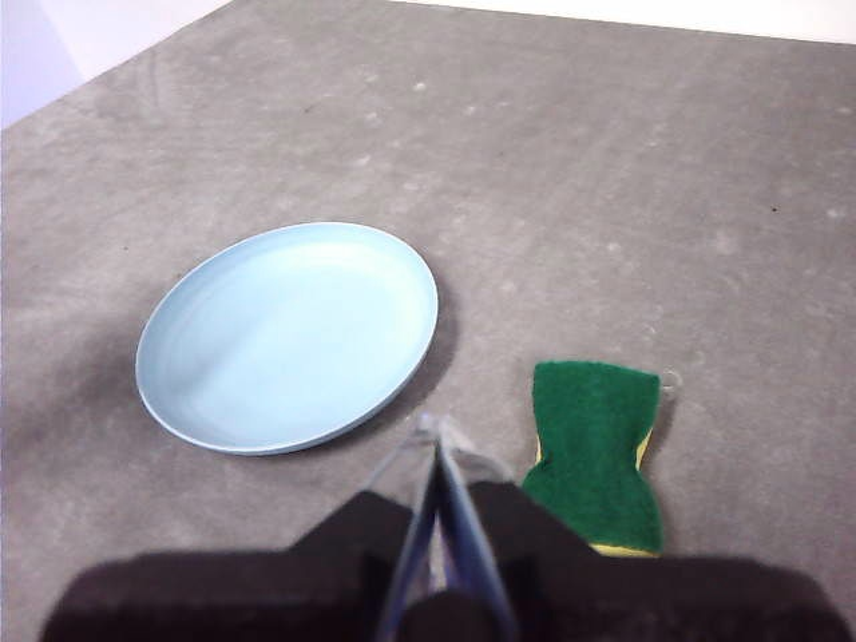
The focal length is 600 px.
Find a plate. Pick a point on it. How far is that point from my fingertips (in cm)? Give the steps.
Where the fingertips would meet: at (438, 435), depth ≈ 13.4 cm
Plate: at (296, 333), depth ≈ 41.9 cm
Ahead = object depth - fingertip depth = 41.9 - 13.4 = 28.5 cm
Right of the fingertips ≈ -9.9 cm
Down from the fingertips ≈ -1.6 cm
Straight-line distance = √(ahead² + right² + down²) = √(28.5² + (-9.9)² + (-1.6)²) = 30.2 cm
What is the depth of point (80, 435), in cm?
38.7
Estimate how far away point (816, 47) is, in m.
0.601
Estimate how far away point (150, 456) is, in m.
0.370
